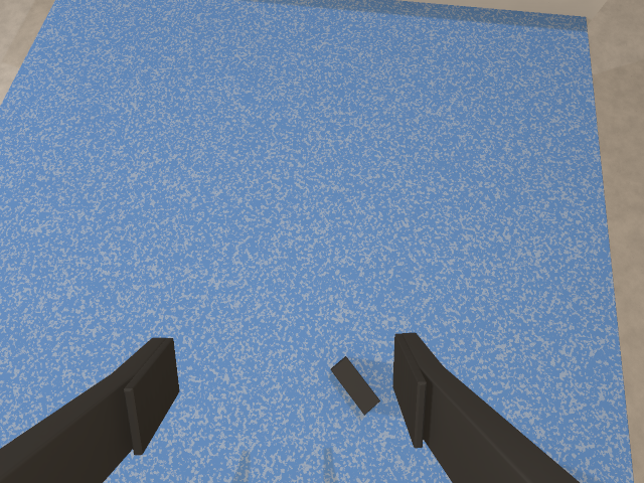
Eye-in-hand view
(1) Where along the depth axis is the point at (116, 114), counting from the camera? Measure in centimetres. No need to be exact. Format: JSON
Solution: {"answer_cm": 51}
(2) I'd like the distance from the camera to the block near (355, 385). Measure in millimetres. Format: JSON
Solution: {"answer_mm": 357}
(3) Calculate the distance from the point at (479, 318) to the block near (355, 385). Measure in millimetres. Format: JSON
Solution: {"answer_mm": 170}
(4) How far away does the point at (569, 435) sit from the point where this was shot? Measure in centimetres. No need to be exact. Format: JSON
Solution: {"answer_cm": 37}
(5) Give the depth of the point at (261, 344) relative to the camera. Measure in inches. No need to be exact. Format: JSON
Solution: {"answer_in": 16}
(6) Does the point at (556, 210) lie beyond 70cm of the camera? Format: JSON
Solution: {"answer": false}
